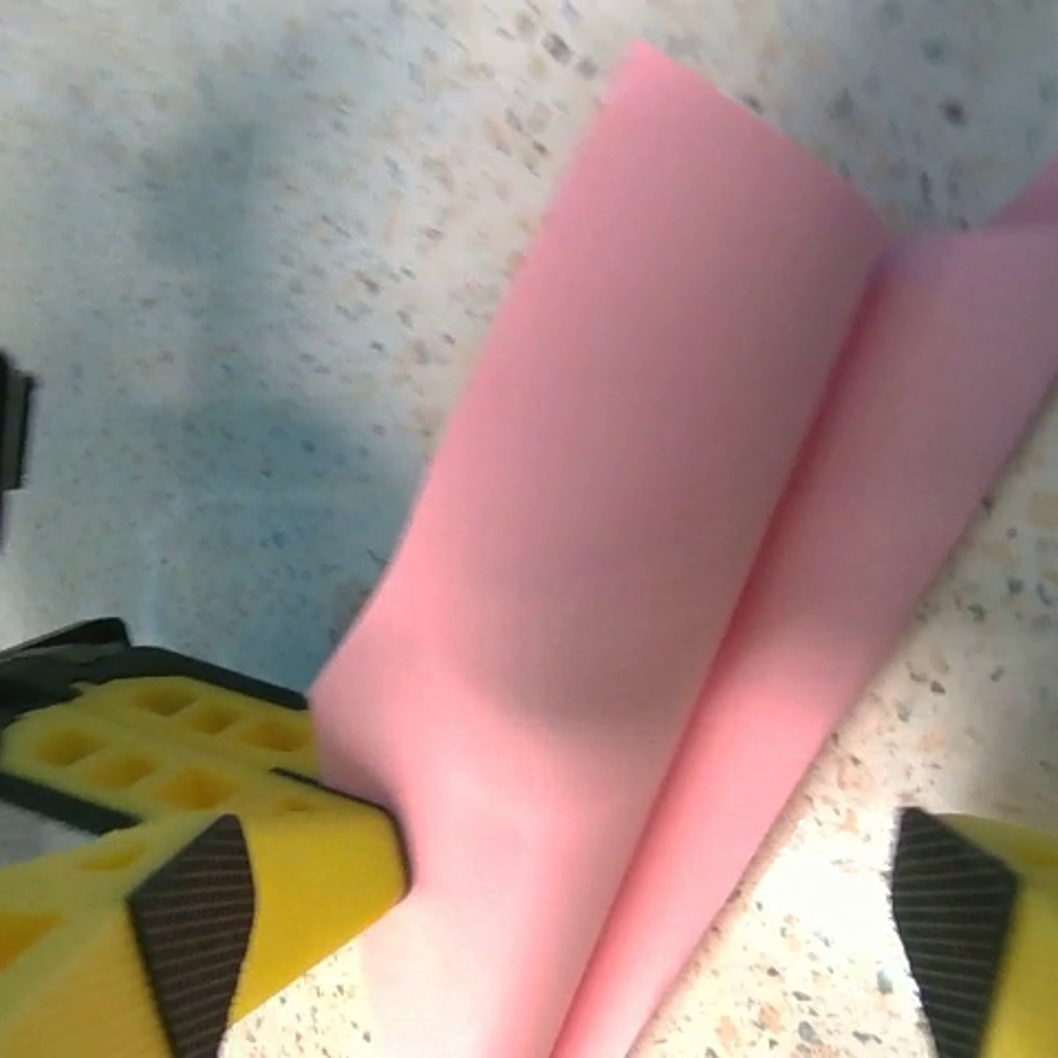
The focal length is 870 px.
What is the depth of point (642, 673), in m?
0.113
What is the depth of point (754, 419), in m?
0.104
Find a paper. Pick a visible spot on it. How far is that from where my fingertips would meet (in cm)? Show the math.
Where the fingertips would meet: pixel (573, 858), depth ≈ 9.3 cm
Paper: pixel (505, 695), depth ≈ 11.6 cm
Ahead = object depth − fingertip depth = 11.6 − 9.3 = 2.3 cm
Right of the fingertips ≈ -0.9 cm
Down from the fingertips ≈ -1.3 cm
Straight-line distance = √(ahead² + right² + down²) = √(2.3² + (-0.9)² + (-1.3)²) = 2.8 cm
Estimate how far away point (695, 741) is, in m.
0.123
